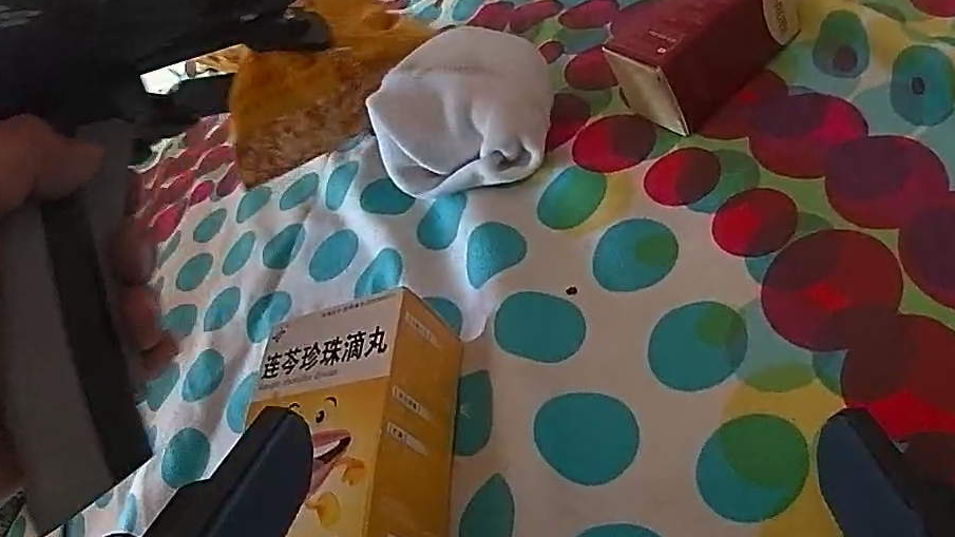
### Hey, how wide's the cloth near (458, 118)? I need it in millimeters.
around 60 mm

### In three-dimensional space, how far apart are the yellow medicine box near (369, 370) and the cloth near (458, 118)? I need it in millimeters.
around 88 mm

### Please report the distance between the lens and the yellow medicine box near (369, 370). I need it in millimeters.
around 147 mm

